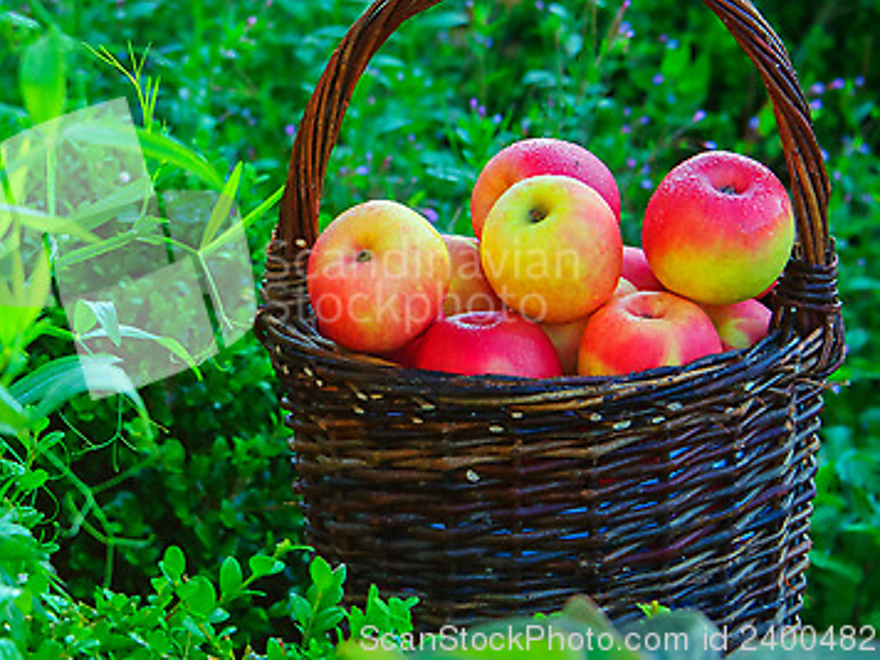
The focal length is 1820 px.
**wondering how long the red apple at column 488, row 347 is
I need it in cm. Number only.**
7.1

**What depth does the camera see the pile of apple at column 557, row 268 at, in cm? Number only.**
93.3

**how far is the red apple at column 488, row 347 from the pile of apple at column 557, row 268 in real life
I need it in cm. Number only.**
5.8

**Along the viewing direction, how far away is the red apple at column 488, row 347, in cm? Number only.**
91.4

